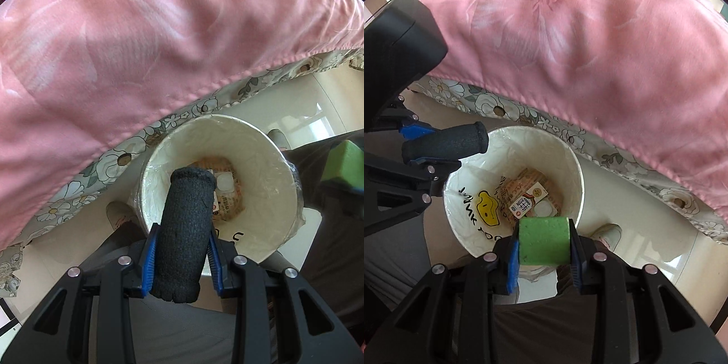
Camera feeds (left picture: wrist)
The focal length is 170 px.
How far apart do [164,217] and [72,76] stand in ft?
0.333

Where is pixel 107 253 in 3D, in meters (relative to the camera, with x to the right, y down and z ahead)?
(-0.137, 0.129, 0.273)

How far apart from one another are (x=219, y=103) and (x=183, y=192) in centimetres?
20.0

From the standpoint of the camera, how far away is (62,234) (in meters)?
0.574

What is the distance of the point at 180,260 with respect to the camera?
0.281ft

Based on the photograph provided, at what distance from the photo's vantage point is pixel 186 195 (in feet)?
0.341

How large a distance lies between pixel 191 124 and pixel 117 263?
8.62 inches

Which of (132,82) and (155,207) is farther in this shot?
(155,207)

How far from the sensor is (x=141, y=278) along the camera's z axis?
69 mm

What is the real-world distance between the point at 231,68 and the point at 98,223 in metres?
0.615

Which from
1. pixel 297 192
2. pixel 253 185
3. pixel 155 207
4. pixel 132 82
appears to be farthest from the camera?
pixel 253 185

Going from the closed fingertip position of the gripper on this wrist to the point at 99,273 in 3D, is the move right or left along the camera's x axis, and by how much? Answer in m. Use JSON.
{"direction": "left", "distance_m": 0.044}

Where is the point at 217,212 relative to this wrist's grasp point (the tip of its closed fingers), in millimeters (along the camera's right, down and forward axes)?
(106, 52, 374)

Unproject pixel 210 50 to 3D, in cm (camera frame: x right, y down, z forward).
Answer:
(2.0, -9.7, 9.8)

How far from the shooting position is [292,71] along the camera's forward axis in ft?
0.706

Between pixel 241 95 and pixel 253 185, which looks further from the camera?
pixel 253 185

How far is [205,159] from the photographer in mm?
494

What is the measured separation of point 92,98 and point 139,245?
96 millimetres

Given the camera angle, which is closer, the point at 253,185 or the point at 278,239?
the point at 278,239

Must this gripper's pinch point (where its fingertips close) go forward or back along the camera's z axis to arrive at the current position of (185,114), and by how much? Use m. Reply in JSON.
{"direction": "forward", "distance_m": 0.114}

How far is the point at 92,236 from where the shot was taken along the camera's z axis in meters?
0.566

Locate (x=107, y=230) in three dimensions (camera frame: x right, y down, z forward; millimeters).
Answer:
(-271, 173, 558)

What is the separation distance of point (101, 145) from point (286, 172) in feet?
0.832

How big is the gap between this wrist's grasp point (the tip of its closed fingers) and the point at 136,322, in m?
0.139

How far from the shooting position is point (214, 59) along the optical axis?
10.8cm

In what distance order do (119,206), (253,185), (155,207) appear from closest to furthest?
1. (155,207)
2. (253,185)
3. (119,206)

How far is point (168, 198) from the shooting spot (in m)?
0.110
